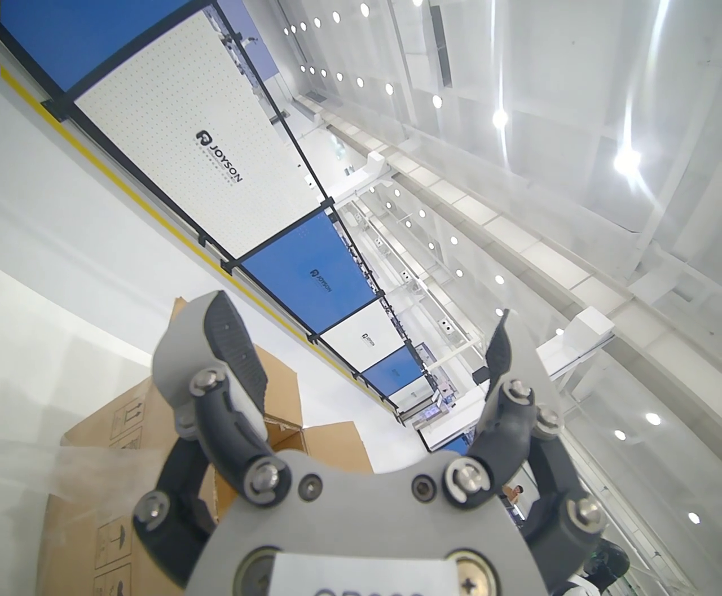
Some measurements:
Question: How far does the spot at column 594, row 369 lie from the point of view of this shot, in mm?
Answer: 5541 mm.

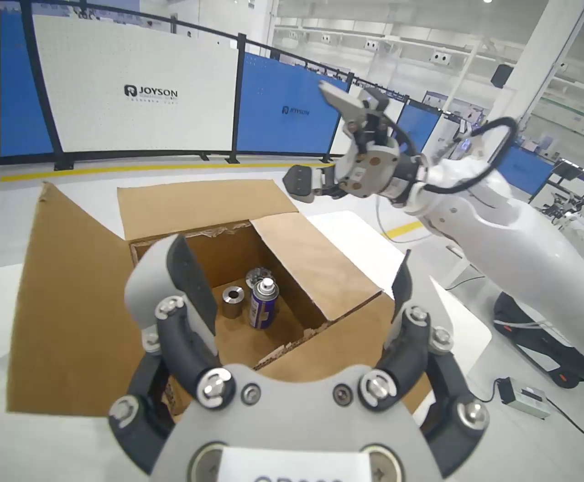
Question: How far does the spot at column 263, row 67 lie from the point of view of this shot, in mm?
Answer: 2097 mm.

